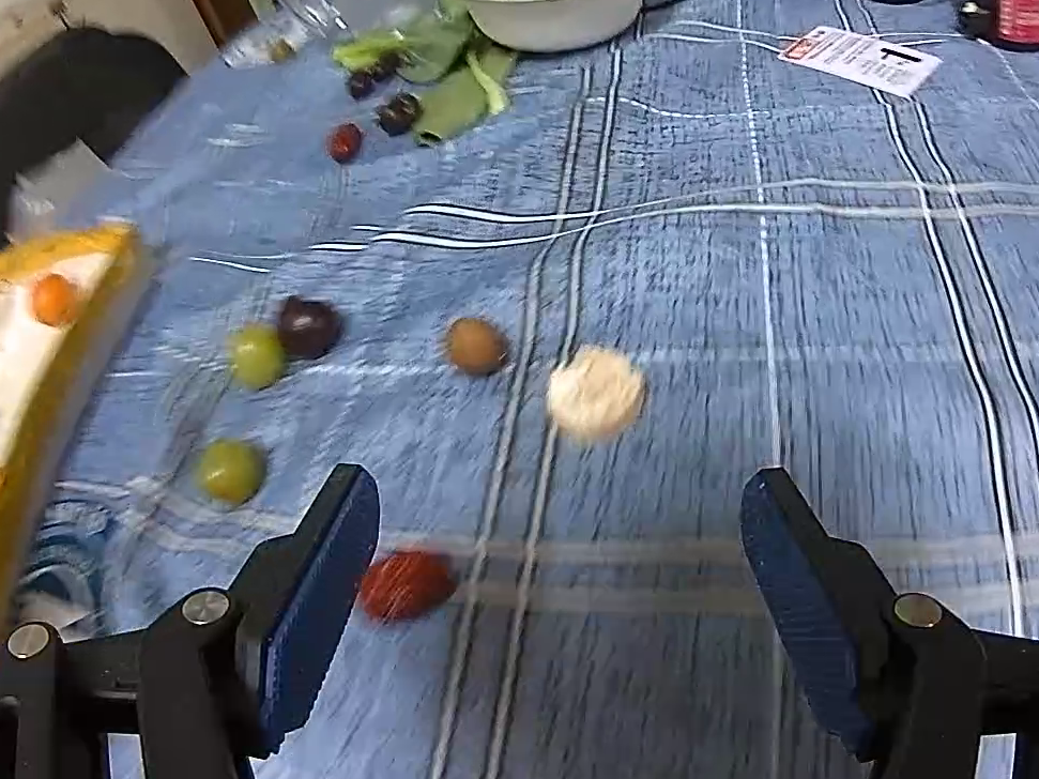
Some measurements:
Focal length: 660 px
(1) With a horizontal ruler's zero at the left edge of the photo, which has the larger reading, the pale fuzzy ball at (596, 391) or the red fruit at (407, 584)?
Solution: The pale fuzzy ball
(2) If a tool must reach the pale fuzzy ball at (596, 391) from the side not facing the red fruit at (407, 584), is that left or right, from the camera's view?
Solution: Right
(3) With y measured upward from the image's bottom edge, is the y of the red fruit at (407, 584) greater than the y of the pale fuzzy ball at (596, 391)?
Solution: No
